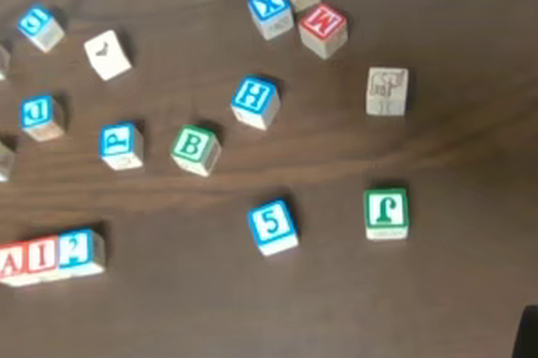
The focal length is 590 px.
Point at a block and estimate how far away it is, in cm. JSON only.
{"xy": [269, 217], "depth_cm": 45.3}
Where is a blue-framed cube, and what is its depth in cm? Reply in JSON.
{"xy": [269, 6], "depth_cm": 52.9}
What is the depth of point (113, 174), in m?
0.539
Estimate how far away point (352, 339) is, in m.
0.431
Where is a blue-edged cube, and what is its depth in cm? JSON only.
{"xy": [258, 96], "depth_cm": 49.6}
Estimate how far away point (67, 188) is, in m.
0.546
